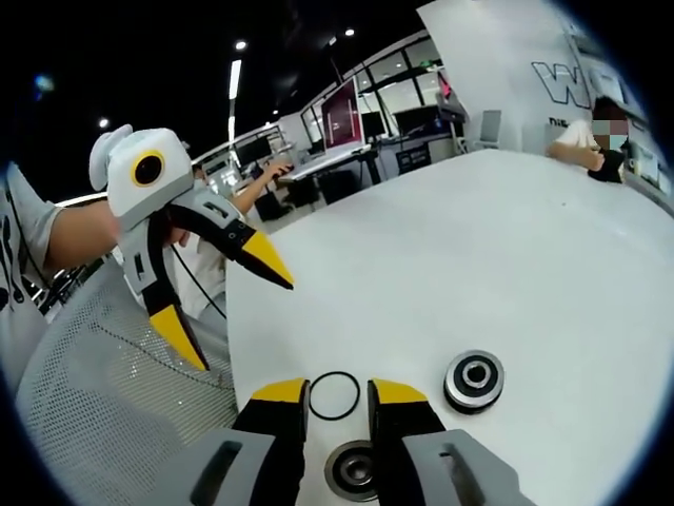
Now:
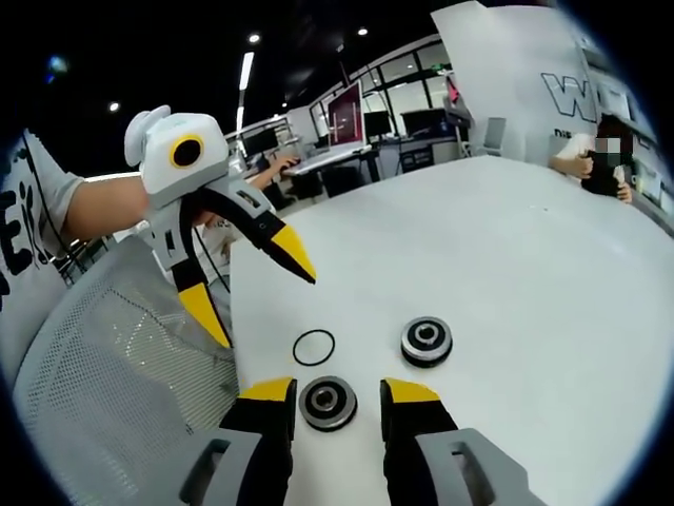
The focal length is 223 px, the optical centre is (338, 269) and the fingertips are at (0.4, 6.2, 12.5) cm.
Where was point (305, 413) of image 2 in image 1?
[334, 485]
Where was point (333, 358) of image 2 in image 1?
[359, 410]
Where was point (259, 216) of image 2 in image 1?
[228, 226]
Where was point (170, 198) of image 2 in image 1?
[137, 219]
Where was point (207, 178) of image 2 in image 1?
[173, 194]
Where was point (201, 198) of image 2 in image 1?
[169, 215]
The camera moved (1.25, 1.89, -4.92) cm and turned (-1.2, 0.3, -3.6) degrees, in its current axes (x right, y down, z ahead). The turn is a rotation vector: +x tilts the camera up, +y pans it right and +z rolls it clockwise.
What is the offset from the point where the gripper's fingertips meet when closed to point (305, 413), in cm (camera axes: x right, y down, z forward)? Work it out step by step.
Same point in image 1: (334, 485)
Lens distortion: too large to triangulate
Estimated depth: about 13.3 cm
Right of the camera: about -2.3 cm
Down from the camera: about 10.2 cm
Offset = (right, down, depth) - fingertips = (-2.3, 10.2, 13.3) - (0.4, 6.2, 12.5) = (-2.7, 4.0, 0.8) cm
Between the fingers? no
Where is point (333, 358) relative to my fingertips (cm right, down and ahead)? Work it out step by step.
Same point in image 1: (359, 410)
Lens distortion: too large to triangulate
Estimated depth: about 18.8 cm
Right of the camera: about -0.5 cm
Down from the camera: about 8.0 cm
Offset = (right, down, depth) - fingertips = (-0.5, 8.0, 18.8) - (0.4, 6.2, 12.5) = (-0.9, 1.8, 6.3) cm
Between the fingers? no
